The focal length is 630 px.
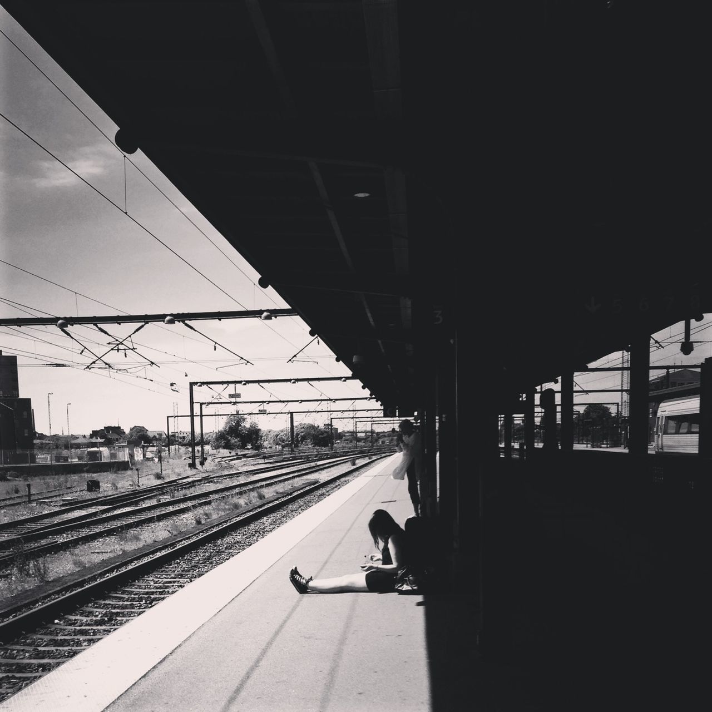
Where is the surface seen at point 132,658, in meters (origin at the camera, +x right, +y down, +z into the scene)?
(-1.65, 2.23, 4.62)

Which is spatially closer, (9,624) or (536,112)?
(536,112)

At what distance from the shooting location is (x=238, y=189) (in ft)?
21.4

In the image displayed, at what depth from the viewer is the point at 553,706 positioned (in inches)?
137

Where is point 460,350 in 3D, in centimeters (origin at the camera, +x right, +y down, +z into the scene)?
(98, -5, 585)

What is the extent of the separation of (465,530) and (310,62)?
14.3 ft

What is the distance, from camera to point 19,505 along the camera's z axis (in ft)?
69.6

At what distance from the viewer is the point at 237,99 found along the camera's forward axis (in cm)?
471

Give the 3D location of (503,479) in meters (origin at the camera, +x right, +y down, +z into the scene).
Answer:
(1.03, 0.86, 4.37)

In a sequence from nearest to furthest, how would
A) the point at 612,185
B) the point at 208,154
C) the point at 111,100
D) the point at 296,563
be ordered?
the point at 111,100
the point at 208,154
the point at 612,185
the point at 296,563

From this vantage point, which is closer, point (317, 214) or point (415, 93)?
point (415, 93)

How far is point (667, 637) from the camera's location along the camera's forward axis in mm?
4527

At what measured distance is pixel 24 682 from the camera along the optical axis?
5066mm

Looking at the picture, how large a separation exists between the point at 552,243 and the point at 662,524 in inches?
152

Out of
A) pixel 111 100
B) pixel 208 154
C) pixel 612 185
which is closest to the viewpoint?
pixel 111 100

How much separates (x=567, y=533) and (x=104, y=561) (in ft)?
24.1

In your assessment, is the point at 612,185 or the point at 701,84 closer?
the point at 701,84

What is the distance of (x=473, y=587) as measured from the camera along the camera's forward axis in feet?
19.5

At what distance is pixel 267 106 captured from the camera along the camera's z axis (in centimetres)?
480

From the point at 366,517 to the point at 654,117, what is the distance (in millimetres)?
8972

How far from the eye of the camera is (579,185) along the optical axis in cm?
659

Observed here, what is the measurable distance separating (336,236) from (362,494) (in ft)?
35.7

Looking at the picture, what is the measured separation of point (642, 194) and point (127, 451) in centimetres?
5348
